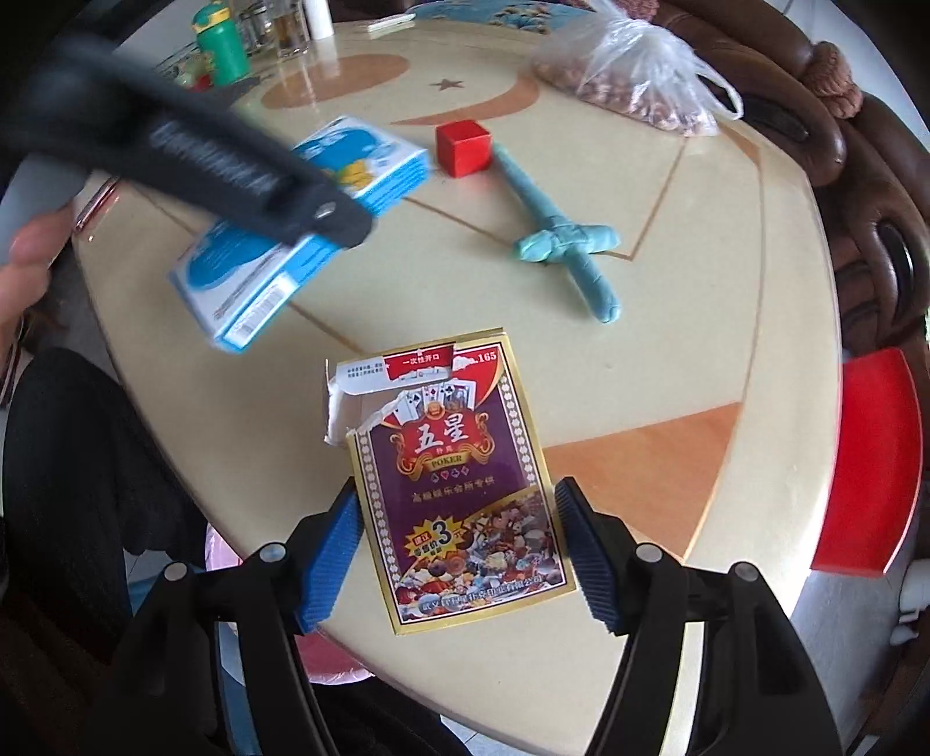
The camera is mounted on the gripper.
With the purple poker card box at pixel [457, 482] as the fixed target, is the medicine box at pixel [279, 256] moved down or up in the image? Down.
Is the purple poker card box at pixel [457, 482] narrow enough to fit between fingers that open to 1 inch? No.
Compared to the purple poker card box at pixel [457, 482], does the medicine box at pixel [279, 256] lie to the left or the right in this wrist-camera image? Left.
